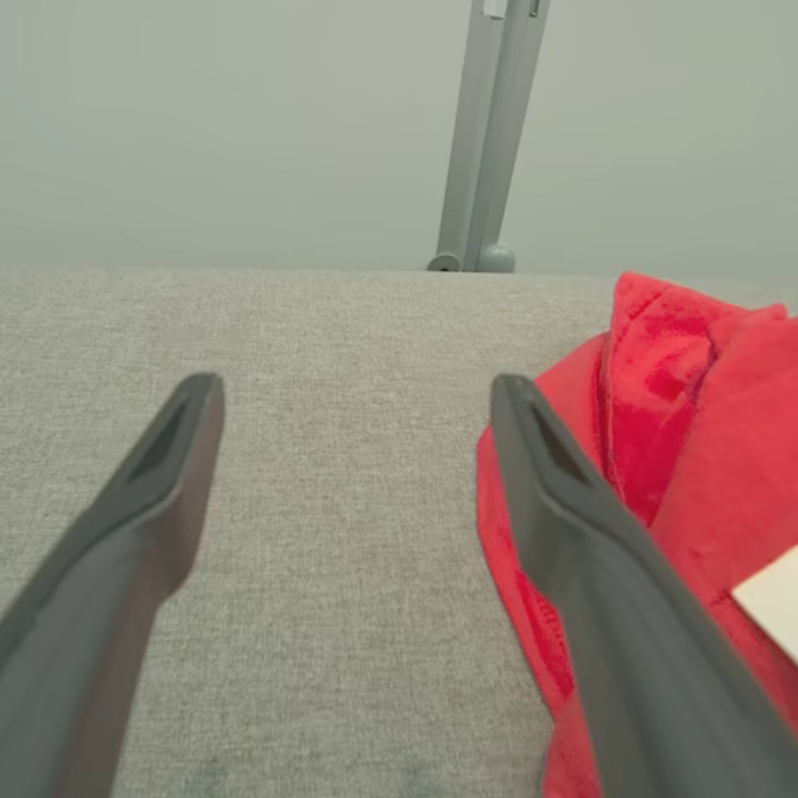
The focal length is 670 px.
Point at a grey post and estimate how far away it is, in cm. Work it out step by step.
Pixel: (489, 78)
Opposite edges: (461, 73), (532, 84)
Size in pixels = sqrt((532 - 461)**2 + (84 - 73)**2) = 72 px
Physical size ~ 7.0 cm
Distance from the camera = focal length * physical size / size in pixels = 670 * 7.0 / 72 = 65.1 cm
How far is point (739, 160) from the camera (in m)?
0.68
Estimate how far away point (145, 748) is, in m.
0.16
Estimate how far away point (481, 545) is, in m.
0.21
